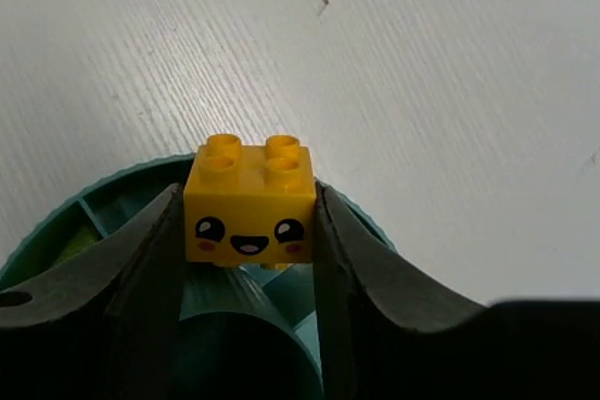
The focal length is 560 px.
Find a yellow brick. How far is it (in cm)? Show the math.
Pixel: (250, 200)
Edge pixels: (184, 200), (314, 200)
Span in pixels = 314 − 184 = 130 px
True span ≈ 3.1 cm
Depth = focal length × true span / span in pixels = 560 × 3.1 / 130 = 13.4 cm
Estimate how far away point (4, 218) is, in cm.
25.3
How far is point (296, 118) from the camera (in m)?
0.28
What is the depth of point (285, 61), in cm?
28.4
